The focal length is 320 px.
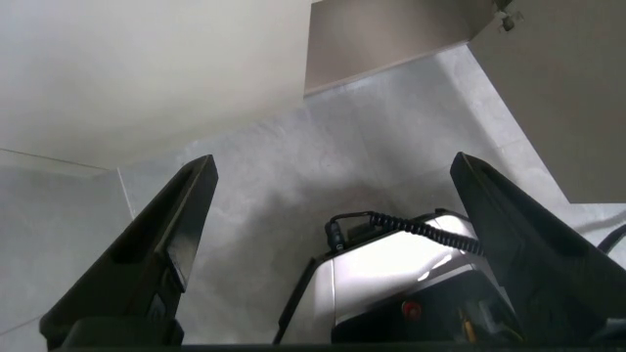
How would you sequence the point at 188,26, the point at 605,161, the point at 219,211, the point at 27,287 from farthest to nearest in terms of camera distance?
the point at 219,211 → the point at 605,161 → the point at 27,287 → the point at 188,26

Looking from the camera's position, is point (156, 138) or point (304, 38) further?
point (156, 138)

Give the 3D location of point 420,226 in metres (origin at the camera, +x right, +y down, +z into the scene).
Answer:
(0.167, 0.071, 0.494)

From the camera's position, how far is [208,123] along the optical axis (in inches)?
22.31

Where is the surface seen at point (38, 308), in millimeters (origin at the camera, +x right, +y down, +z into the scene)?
(-351, 164, 404)

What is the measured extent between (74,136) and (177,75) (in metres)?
0.18

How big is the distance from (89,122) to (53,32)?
0.18 m

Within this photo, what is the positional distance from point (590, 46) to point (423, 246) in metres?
0.37

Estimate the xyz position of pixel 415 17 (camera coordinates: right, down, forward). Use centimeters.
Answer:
(21.2, -33.8, 65.3)

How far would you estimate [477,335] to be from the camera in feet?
1.67

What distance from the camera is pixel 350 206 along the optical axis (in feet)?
2.46

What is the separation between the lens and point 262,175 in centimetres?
74.2

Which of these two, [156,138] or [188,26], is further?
[156,138]

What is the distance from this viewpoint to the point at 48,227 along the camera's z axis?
460 millimetres

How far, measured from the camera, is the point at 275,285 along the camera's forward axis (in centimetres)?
72.4

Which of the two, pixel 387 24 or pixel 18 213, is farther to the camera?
pixel 387 24

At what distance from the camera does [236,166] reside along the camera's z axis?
0.74m

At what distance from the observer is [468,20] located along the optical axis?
0.65 metres

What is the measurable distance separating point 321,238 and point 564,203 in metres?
0.61

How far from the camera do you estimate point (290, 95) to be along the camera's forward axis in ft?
1.91

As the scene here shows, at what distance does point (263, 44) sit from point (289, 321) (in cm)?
39.8

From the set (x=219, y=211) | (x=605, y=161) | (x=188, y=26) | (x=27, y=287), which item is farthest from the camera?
(x=219, y=211)

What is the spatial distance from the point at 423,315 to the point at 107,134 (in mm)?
544
